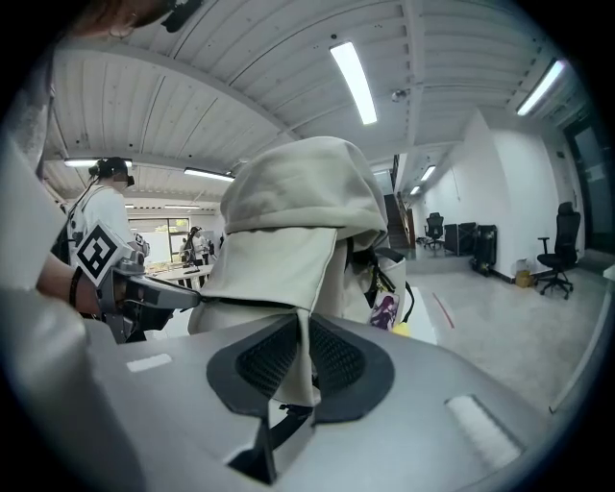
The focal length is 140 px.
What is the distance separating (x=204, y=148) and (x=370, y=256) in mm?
3163

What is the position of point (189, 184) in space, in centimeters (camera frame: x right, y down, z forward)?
(-307.0, -158.6, 303.2)

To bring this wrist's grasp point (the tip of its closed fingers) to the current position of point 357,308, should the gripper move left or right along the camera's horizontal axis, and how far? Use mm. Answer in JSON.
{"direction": "right", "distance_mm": 77}

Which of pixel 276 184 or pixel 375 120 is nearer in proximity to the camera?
pixel 276 184

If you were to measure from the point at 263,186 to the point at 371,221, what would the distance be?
0.15 m

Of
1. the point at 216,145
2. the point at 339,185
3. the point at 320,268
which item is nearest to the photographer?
the point at 320,268

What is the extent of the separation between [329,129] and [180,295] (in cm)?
295.6

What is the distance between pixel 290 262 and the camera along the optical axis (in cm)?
14.3

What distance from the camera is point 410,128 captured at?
1851 mm

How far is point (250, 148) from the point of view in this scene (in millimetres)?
2340

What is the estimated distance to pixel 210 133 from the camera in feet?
5.54

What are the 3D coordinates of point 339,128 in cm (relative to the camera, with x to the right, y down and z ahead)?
(58.6, -207.4, 212.1)

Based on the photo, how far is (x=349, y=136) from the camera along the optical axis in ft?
7.75

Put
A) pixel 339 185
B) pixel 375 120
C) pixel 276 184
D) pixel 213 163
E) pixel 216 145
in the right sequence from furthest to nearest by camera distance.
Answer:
pixel 213 163 > pixel 216 145 > pixel 375 120 > pixel 276 184 > pixel 339 185

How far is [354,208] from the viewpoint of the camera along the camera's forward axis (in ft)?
0.50

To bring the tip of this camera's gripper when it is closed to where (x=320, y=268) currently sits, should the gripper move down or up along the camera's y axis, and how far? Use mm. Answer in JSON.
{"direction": "up", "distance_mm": 31}

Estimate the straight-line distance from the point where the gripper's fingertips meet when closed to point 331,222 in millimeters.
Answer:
96

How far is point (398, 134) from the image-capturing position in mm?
2176

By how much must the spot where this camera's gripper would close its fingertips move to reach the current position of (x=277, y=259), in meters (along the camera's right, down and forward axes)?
(-0.024, -0.037, 0.044)

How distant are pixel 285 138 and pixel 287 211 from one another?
2623 mm

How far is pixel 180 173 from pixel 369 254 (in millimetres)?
4014

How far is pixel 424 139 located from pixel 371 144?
3.807 feet

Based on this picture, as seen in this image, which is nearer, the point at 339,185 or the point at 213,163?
the point at 339,185

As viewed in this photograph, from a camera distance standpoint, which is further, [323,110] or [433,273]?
[433,273]

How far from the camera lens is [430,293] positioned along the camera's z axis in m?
1.63

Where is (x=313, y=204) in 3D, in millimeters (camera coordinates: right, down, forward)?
(8, -46, 159)

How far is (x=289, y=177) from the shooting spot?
0.17m
